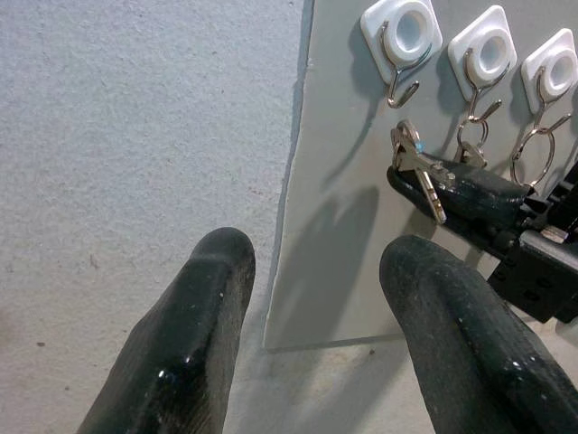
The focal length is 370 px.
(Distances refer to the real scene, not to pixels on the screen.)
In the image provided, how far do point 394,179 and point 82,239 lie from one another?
6.20 inches

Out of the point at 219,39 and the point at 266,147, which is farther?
the point at 266,147

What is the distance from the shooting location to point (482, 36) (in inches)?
7.84

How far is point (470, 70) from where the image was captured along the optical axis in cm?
20.5

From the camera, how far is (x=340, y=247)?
0.232m

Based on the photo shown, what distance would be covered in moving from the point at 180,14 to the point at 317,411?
28.6cm

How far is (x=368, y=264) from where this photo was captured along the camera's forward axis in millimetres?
244

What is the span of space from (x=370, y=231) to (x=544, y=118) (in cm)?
14.3

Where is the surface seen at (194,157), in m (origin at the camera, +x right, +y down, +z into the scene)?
(-0.047, -0.029, 0.183)

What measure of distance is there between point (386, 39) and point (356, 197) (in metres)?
0.087

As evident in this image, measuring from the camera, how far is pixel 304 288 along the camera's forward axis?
23.5cm

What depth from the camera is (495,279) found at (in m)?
0.163

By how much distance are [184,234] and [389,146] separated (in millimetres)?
127

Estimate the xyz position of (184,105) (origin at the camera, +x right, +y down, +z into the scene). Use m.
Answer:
(-0.049, -0.052, 0.172)

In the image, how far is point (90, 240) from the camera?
180mm

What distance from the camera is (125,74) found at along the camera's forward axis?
161 millimetres

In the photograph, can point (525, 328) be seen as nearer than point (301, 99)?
Yes

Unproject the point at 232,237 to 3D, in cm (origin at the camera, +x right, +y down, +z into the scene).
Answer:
(-1.5, 0.6, 9.6)

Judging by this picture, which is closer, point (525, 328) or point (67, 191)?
point (525, 328)

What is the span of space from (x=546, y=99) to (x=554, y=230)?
0.127 metres

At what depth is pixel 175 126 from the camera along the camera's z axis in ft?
0.571

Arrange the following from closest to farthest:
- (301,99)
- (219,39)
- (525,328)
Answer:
(525,328)
(219,39)
(301,99)

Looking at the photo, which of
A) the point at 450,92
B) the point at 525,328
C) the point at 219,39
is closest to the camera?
the point at 525,328
